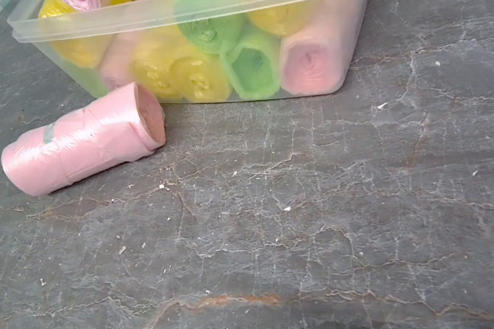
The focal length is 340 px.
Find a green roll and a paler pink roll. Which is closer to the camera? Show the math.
Green roll: pixel (250, 57), depth ≈ 24.0 cm
Paler pink roll: pixel (113, 69), depth ≈ 29.8 cm
Comparison: 24.0 < 29.8
Answer: green roll
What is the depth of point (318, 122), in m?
0.25
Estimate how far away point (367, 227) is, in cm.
20.1
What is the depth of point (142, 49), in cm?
26.1
